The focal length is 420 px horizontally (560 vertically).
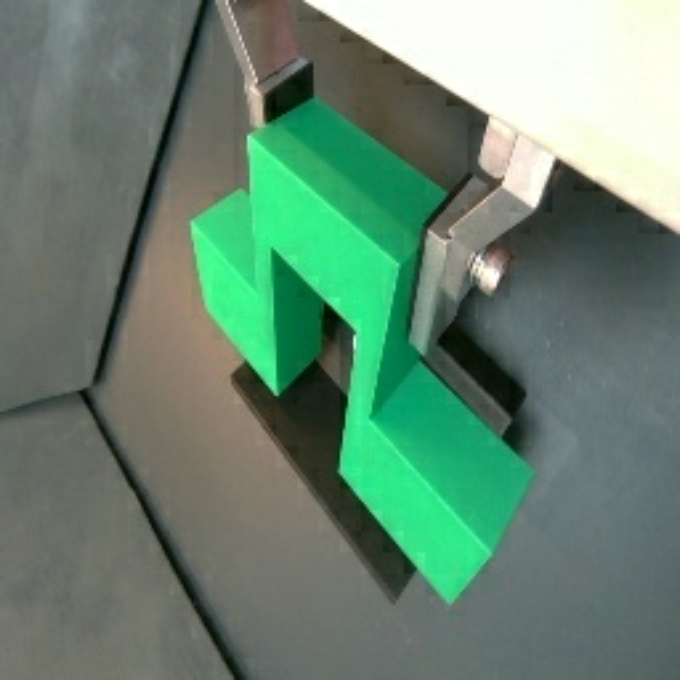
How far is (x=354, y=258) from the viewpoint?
12.0 cm

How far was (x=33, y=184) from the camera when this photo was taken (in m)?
0.295

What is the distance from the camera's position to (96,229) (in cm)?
31.0

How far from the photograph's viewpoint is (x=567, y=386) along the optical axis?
0.582 ft

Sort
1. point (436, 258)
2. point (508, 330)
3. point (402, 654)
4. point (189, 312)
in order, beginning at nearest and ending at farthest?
1. point (436, 258)
2. point (508, 330)
3. point (402, 654)
4. point (189, 312)

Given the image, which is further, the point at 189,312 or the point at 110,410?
the point at 110,410

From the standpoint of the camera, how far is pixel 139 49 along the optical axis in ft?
0.897

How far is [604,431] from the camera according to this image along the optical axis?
0.561 feet

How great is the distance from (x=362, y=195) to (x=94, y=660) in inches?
12.18

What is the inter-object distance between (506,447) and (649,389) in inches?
2.65

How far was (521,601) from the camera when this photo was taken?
7.50 inches

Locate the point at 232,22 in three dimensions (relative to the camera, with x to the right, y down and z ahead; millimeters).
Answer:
(-31, -73, 127)

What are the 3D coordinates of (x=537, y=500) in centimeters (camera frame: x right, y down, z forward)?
(9.2, 5.5, 18.5)

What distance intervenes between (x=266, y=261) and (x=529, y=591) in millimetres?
162

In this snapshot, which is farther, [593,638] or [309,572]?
[309,572]

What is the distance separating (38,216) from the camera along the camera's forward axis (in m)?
0.302

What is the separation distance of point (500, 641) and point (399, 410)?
114 millimetres

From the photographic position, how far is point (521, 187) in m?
0.092

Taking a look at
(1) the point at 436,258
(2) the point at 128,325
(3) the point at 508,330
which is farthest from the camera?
(2) the point at 128,325

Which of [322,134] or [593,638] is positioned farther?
[593,638]

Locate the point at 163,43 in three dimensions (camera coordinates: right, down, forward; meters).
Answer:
(-0.113, -0.148, 0.274)

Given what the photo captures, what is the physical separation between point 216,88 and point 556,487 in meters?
0.264

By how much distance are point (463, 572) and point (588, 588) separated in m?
0.078
